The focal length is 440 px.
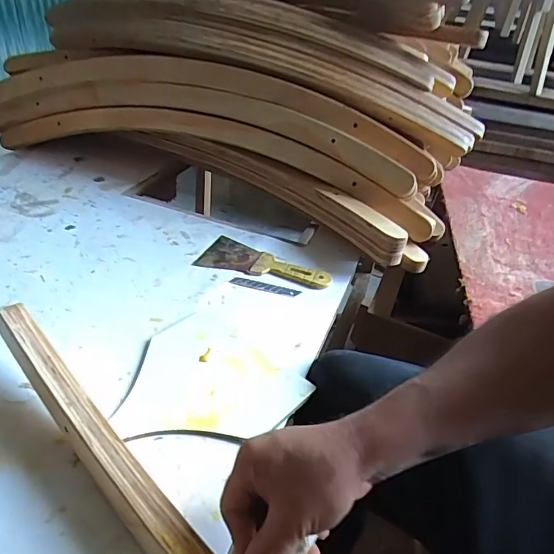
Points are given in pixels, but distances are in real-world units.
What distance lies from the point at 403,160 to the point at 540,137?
1.671 meters

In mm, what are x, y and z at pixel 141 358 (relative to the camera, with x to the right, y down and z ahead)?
(-153, 92, 495)

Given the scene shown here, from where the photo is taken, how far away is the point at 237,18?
81.3 cm

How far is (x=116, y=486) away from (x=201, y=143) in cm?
69.2

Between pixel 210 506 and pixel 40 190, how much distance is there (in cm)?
67.7

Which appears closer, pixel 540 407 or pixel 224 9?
pixel 540 407

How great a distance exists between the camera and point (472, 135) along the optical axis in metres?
0.822

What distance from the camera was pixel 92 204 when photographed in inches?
31.14

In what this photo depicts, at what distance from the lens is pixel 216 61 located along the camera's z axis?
2.581ft

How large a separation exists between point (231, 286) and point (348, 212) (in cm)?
22.3

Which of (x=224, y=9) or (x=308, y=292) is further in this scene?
(x=224, y=9)

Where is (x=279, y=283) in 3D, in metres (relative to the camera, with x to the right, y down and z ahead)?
(0.003, 0.009, 0.645)

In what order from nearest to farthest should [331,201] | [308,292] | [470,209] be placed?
[308,292] → [331,201] → [470,209]

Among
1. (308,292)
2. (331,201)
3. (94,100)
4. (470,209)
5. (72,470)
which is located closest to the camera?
(72,470)

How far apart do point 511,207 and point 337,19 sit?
68.0cm

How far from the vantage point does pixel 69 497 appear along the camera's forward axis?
0.360m

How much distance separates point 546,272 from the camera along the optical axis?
94.0 cm

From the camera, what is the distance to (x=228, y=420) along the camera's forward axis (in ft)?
1.431

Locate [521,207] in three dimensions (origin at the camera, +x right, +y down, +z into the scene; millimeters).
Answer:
(651, -186, 1203)

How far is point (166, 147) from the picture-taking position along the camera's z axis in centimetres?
97.5

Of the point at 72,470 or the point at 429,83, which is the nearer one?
the point at 72,470

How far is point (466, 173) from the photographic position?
1388 mm

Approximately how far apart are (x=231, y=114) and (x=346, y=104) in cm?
20.5
